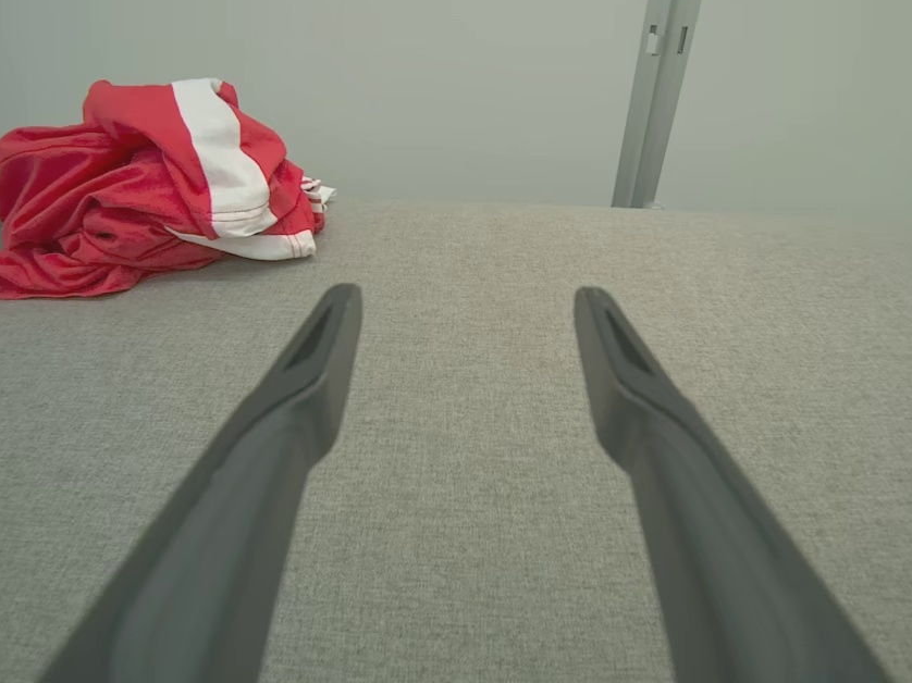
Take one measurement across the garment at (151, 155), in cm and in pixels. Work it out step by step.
Physical size: about 13.0 cm
Edge pixels: (149, 84), (155, 272)
Size in pixels = sqrt((155 - 149)^2 + (272 - 84)^2) = 188 px
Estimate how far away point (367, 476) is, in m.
0.231
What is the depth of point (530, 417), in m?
0.258
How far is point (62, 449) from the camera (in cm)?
23.9
